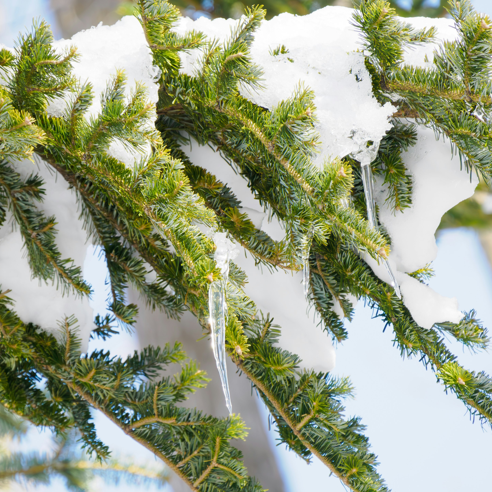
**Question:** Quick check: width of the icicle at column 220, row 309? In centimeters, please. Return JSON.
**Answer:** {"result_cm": 1.6}

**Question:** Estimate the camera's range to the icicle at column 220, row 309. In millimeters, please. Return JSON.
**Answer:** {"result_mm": 499}

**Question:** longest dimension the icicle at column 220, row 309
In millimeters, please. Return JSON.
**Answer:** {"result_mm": 155}

